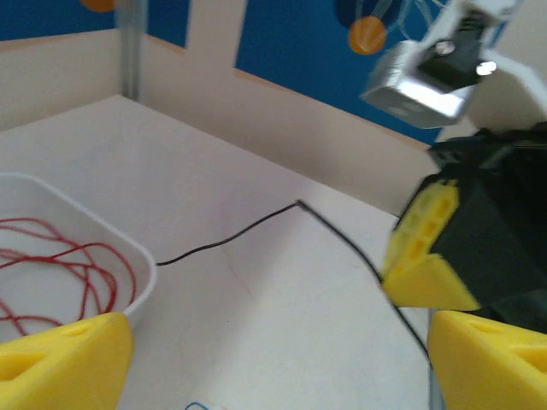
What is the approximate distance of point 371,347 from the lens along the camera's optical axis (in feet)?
1.296

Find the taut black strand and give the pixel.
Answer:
(256, 224)

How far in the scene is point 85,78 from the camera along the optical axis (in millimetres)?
653

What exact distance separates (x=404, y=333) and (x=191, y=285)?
0.273 meters

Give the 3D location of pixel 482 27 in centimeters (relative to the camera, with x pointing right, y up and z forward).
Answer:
(8.5, 7.2, 13.5)

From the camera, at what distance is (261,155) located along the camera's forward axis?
74.9 cm

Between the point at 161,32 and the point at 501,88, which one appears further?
the point at 161,32

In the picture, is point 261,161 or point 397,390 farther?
point 261,161

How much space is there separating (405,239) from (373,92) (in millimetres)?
77

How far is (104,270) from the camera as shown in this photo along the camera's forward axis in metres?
0.374

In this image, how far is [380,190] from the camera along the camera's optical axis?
0.697m

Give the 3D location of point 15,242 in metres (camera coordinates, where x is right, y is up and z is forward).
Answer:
(-0.291, -0.043, 0.375)

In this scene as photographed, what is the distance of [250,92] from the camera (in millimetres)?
687

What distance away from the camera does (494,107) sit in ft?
0.528

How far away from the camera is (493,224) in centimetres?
14.5

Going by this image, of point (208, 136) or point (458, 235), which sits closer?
point (458, 235)

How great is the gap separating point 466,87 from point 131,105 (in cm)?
69.7

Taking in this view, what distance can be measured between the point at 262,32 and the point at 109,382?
2.141 ft
